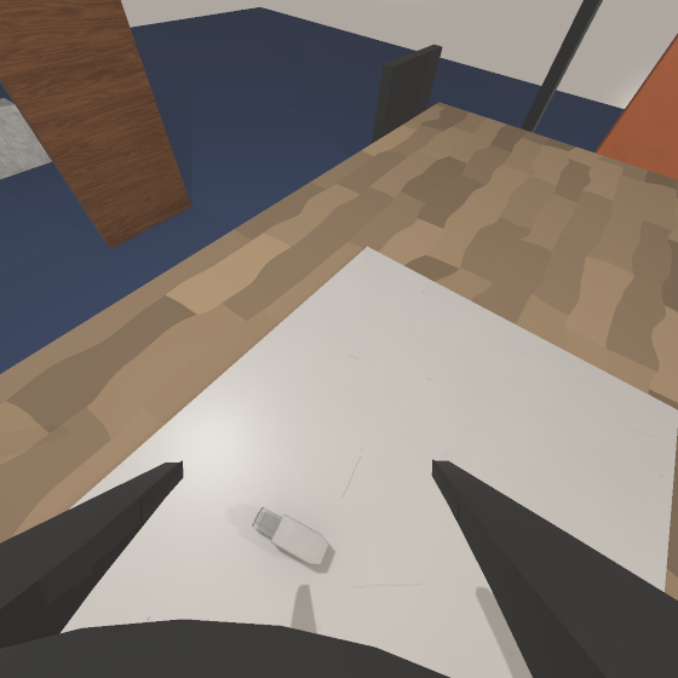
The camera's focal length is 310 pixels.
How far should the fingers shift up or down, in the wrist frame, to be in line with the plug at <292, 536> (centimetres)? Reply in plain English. Looks like 8 centimetres down.
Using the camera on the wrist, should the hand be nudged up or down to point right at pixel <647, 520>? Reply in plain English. The answer is down.
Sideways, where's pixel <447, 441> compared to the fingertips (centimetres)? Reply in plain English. Just about 10 centimetres to the right.
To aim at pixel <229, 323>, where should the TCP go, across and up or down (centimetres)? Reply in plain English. Translate 9 centimetres to the left and 4 centimetres up.
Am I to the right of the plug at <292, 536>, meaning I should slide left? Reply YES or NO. YES
